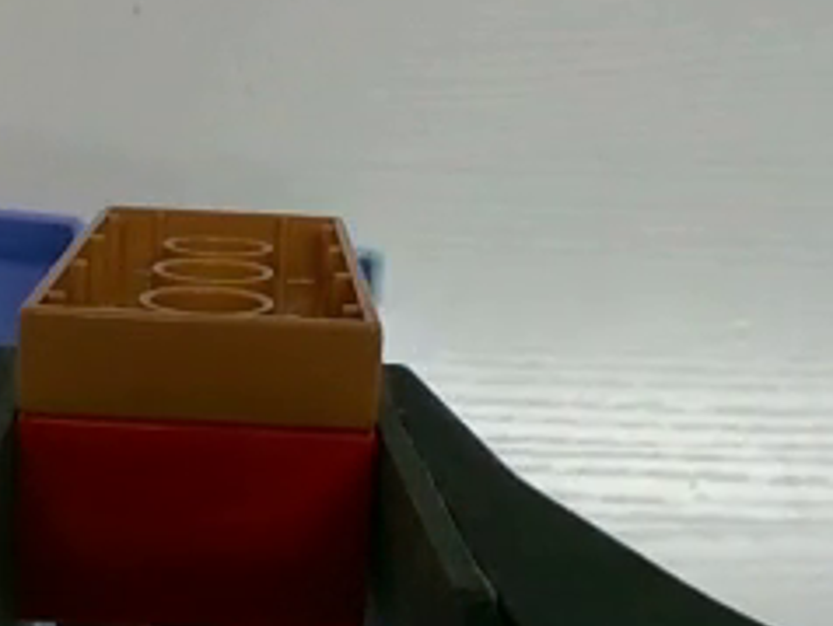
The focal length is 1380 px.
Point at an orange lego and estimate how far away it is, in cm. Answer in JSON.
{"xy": [253, 344], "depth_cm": 11.8}
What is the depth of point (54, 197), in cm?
42.1
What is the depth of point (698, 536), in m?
0.379
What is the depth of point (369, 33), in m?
0.421
